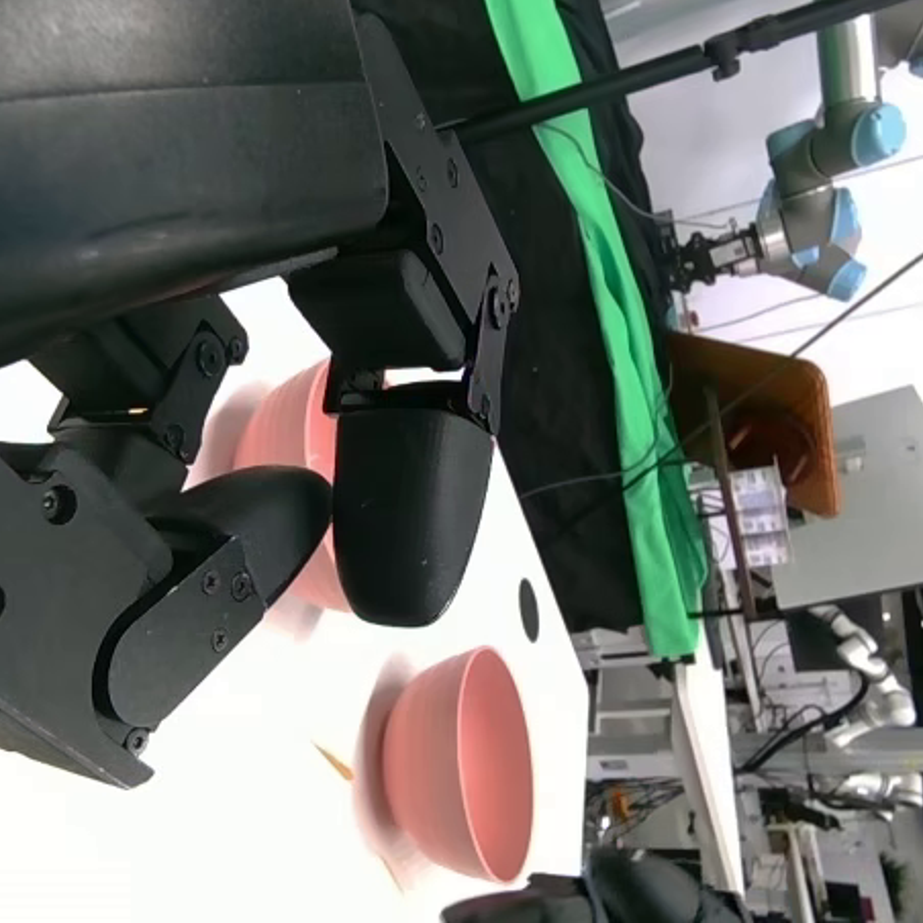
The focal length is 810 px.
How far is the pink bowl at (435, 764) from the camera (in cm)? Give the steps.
Real size ≈ 9.9 cm
Opposite edges: (450, 660), (463, 872)
Size in pixels = √((463 − 450)² + (872 − 660)²) = 212 px
Depth = focal length × real size / size in pixels = 810 × 9.9 / 212 = 37.8 cm
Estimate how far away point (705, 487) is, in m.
1.281
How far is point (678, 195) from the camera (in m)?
2.014
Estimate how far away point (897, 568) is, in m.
1.386
